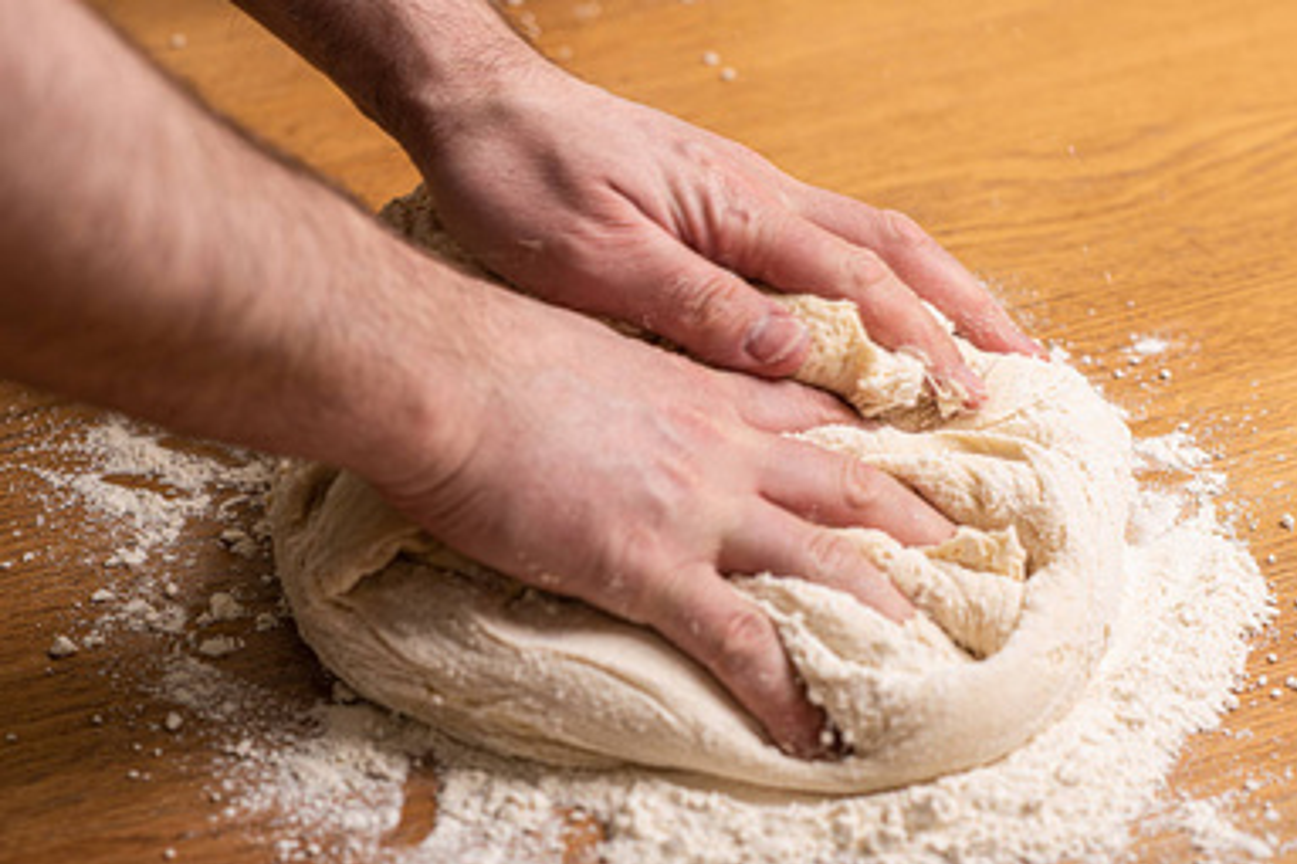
**Point (1281, 594) or point (973, 116), farther from camera? Answer in a sentence.**
Given point (1281, 594) and point (973, 116), the farther one from the lens is point (973, 116).

**depth from camera for point (452, 418)
Answer in a sentence.**
The range from the camera to point (452, 418) is 24.6 in.

**Between the dough at pixel (841, 652) and point (973, 116), how far is it? Answer in a sentence.**
The vector from point (973, 116) to the dough at pixel (841, 652) has a length of 14.0 in.

**What's the distance to point (502, 381) from the camera position? Answer in a sentence.**
The range from the camera to point (502, 381) is 25.1 in.

**Give me the depth of the dough at pixel (841, 652). Answer in a sentence.**
By my estimate, the dough at pixel (841, 652) is 25.6 in from the camera.

**Judging from the image, how far is point (502, 381) from point (1281, 594)? Answer in a sentence.**
The direct distance between point (502, 381) and point (1281, 594) works out to 10.0 in.

